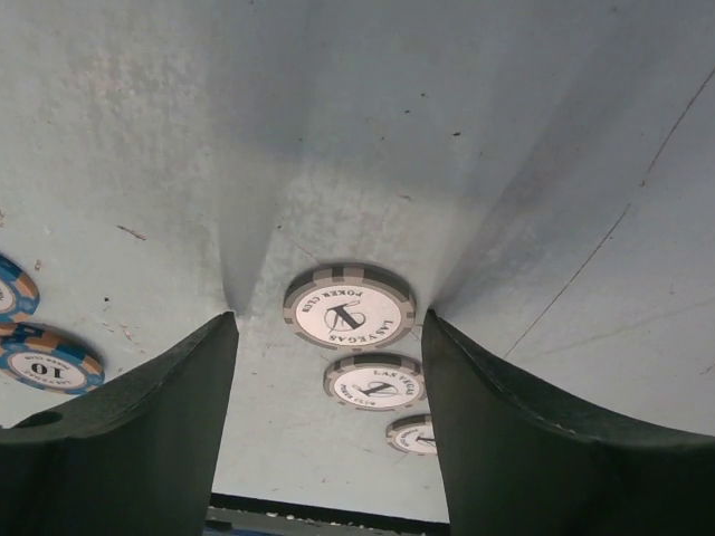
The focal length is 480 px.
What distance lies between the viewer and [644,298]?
13.9cm

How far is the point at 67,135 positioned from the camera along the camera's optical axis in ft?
0.337

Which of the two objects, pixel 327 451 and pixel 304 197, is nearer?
pixel 304 197

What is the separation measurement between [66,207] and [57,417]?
6.8 cm

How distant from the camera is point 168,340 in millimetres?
166

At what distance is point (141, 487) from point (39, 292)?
10.5cm

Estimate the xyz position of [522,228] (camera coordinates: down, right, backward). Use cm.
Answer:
(-1.0, 4.0, -12.0)

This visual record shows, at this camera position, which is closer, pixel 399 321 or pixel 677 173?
pixel 677 173

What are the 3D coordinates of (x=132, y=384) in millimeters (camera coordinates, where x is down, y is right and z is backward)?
(22, -42, -88)

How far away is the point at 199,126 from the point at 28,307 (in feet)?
0.323

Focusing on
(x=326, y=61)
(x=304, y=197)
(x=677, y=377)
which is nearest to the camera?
(x=326, y=61)

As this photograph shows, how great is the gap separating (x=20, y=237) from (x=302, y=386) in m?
0.109

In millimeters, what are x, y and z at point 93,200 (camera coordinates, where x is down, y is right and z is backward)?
(-17, -66, -117)

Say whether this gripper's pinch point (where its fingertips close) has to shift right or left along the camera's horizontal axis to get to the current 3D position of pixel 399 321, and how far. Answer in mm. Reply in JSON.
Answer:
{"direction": "right", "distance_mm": 22}

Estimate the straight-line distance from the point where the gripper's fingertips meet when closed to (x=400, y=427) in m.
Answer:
0.084

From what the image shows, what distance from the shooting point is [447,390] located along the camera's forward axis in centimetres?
11.9

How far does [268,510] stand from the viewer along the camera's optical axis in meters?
0.334

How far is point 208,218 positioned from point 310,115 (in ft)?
0.133

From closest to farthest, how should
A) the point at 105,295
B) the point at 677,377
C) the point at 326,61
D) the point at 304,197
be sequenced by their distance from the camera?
the point at 326,61, the point at 304,197, the point at 105,295, the point at 677,377

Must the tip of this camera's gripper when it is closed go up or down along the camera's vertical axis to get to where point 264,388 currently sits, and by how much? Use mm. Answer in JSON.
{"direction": "down", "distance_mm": 31}

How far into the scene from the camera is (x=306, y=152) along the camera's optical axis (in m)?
0.105

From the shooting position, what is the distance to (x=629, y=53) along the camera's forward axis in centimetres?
8.7

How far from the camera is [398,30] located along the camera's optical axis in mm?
85

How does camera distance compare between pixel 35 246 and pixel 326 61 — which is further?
pixel 35 246

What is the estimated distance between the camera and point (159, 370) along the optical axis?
3.72 inches

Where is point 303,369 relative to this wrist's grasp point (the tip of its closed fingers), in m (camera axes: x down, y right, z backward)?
(0.021, -0.011, -0.029)

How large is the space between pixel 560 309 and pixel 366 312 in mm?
57
